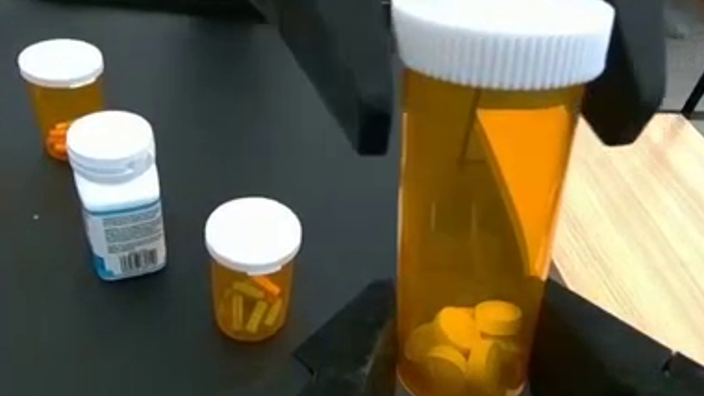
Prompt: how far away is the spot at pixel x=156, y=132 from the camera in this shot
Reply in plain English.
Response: Seen from the camera, the spot at pixel x=156, y=132 lies at a depth of 44.0 centimeters.

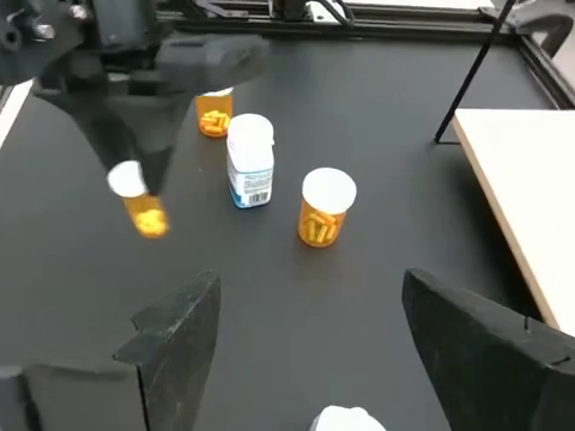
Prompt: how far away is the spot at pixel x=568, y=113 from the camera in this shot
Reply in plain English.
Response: Seen from the camera, the spot at pixel x=568, y=113 lies at a depth of 45.9 centimeters.

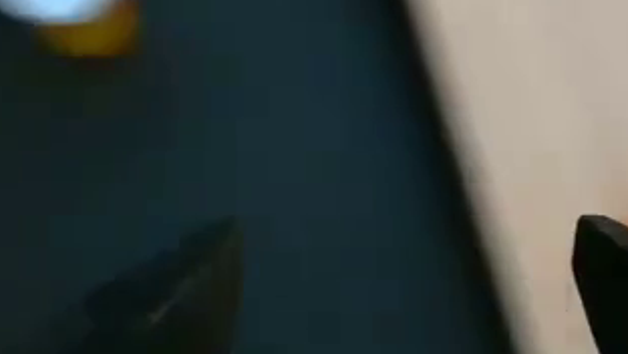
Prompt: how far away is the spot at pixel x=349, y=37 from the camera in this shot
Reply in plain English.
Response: Seen from the camera, the spot at pixel x=349, y=37 lies at a depth of 36.4 centimeters.

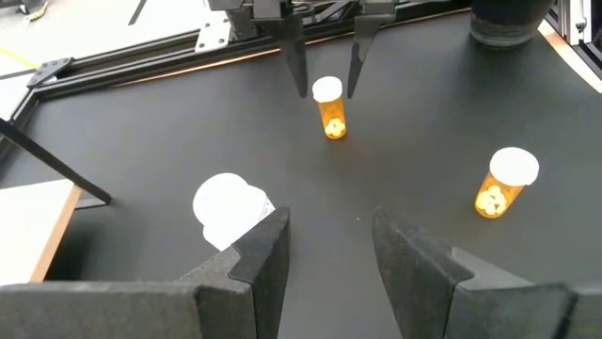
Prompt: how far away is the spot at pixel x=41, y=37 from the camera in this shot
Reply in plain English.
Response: Seen from the camera, the spot at pixel x=41, y=37 lies at a depth of 282.9 centimeters.

